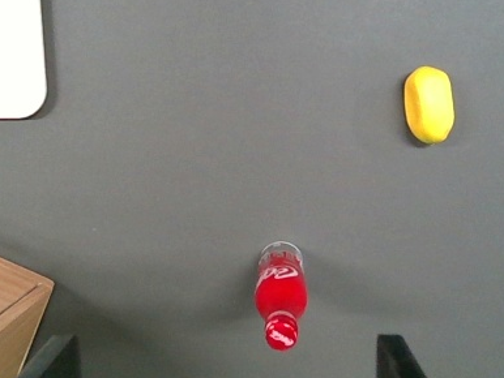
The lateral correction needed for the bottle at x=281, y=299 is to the right.
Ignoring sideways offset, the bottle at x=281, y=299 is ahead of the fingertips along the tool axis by 29.5 centimeters.
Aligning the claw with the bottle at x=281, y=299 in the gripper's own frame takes 3.3 centimeters to the right and 10.1 centimeters down.
